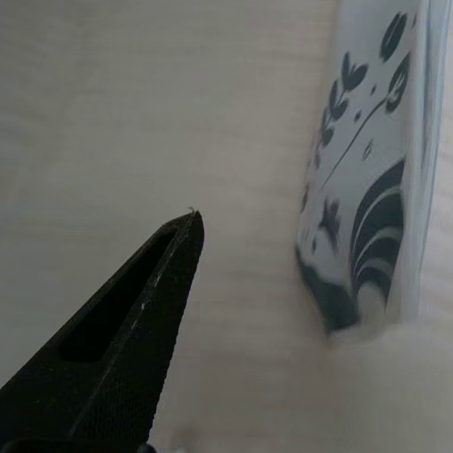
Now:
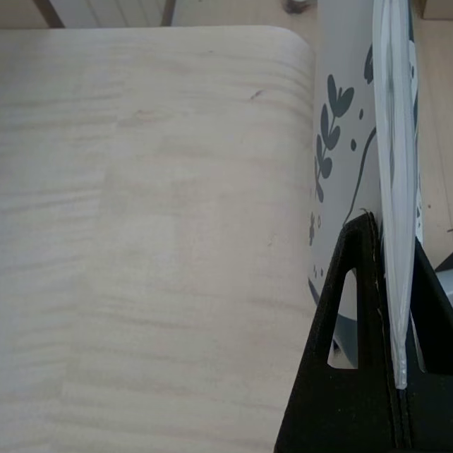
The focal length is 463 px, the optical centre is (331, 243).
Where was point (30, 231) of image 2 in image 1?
[310, 24]
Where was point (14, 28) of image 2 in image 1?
out of view
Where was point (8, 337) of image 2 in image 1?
[283, 129]
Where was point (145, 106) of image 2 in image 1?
out of view
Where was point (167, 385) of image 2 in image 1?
out of view
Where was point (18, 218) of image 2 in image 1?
[297, 7]
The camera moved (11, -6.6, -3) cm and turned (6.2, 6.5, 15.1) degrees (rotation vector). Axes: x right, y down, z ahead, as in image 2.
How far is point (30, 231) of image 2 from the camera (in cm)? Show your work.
Match in image 1: (310, 24)
Lens distortion: small
Without the rotation = (310, 24) rotated by (-6.2, -6.5, -15.1) degrees = (211, 98)
Shift in x = 211 - 30 = 181 px
Pixels from centre = 211 - 331 = -120 px
Depth = (focal length * move right - pixels from centre * move ahead) / shift = (463 * 11 - (-120) * (-3)) / 181 = (5093 - 360) / 181 = 4733 / 181 = 26.1 cm
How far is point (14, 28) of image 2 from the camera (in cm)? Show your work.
Match in image 1: out of view, so can't triangulate
Depth by eye ~ 33.3 cm
